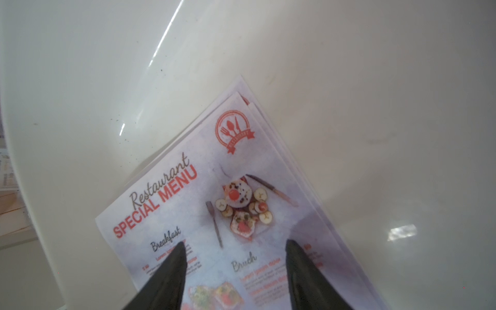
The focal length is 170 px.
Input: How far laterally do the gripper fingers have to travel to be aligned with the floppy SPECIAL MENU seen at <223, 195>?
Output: Something like 1.0 cm to the left.
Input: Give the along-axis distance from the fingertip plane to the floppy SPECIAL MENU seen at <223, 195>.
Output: 2.5 cm along the approach axis.
